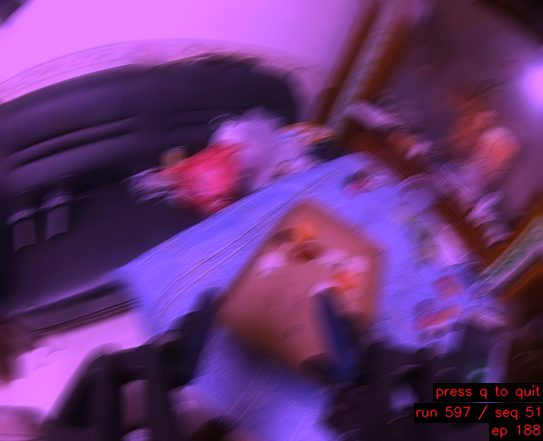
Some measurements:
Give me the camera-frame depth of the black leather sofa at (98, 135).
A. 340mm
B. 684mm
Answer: B
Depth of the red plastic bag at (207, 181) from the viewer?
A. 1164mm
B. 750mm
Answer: B
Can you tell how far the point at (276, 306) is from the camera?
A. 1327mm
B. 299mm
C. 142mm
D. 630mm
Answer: B
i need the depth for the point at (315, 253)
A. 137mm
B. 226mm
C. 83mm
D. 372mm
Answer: D
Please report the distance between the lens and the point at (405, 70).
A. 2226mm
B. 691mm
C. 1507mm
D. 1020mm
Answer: D
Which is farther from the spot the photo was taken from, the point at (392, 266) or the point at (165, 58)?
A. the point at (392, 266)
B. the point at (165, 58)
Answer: B
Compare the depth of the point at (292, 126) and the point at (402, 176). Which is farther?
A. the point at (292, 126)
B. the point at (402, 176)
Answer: A
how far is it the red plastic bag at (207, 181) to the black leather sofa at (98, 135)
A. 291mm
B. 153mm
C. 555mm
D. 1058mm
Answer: C
